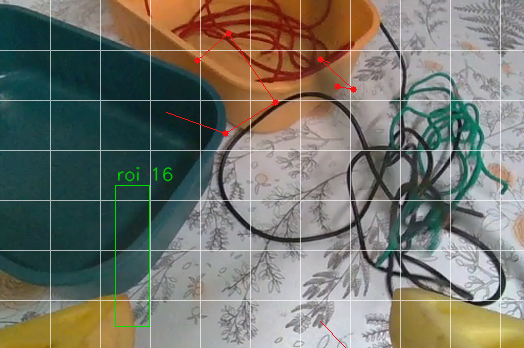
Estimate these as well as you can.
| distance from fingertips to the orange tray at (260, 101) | 21.5 cm |
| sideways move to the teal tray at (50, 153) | left by 15.7 cm |
